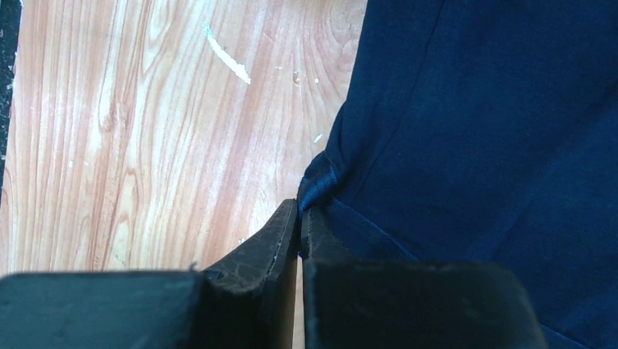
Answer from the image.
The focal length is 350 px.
Relative to the camera, point (x=290, y=121) sits at a depth of 15.7 centimetres.
The distance from the camera to point (x=193, y=196) is 17.1 centimetres.
In this image, the depth of point (x=372, y=100) is roughly 14.3 centimetres.
Measured in 3D, the distance from point (x=152, y=206) to point (x=574, y=83) is 18.9 centimetres.
The depth of point (x=581, y=174) is 13.0 centimetres.
Point (x=152, y=206) sits deeper in the scene than point (x=574, y=83), by 4.9 centimetres.
Going straight from point (x=193, y=196) to point (x=444, y=142) covers 11.6 centimetres.
